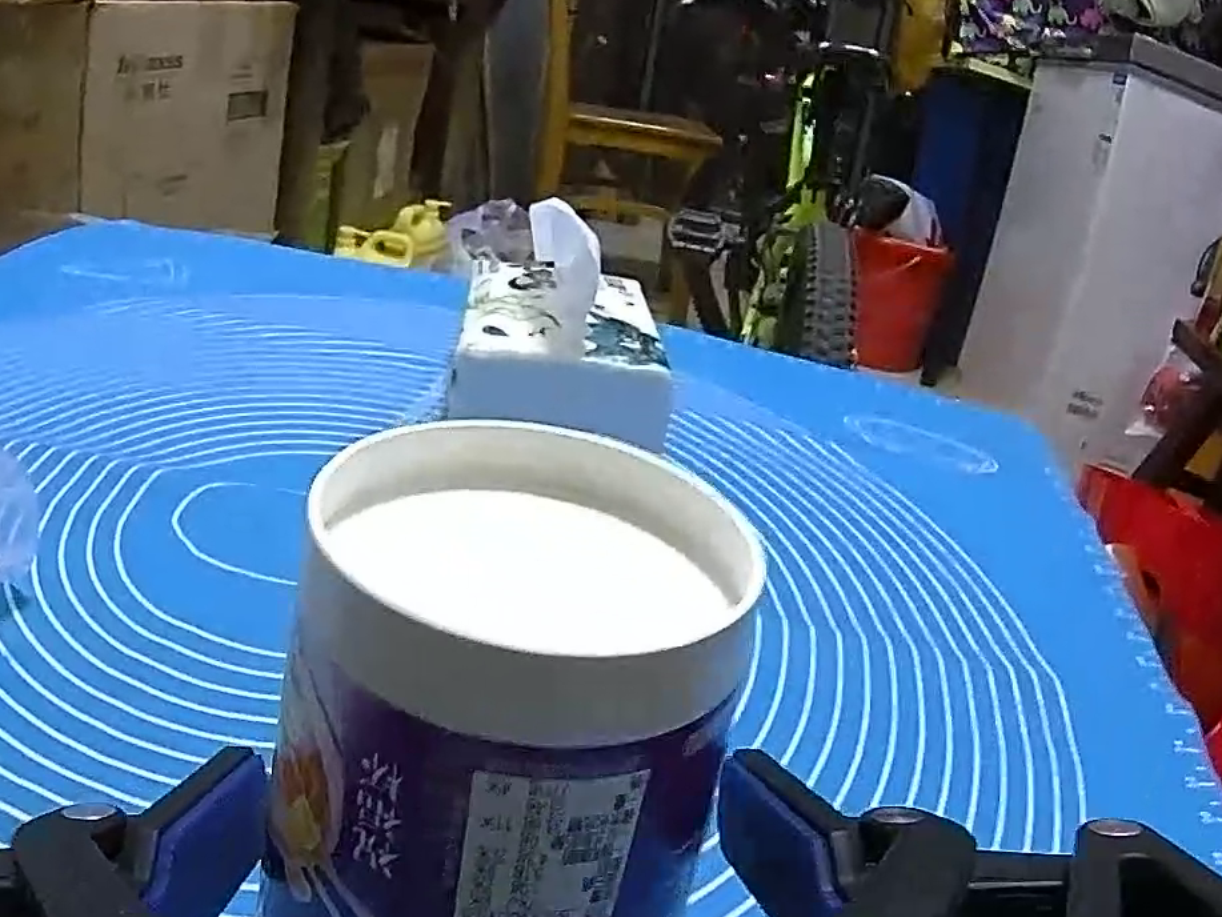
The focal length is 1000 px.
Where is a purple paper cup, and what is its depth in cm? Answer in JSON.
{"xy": [513, 736], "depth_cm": 10.0}
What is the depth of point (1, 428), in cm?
37.8
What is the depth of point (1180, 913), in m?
0.072
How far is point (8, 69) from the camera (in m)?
0.959
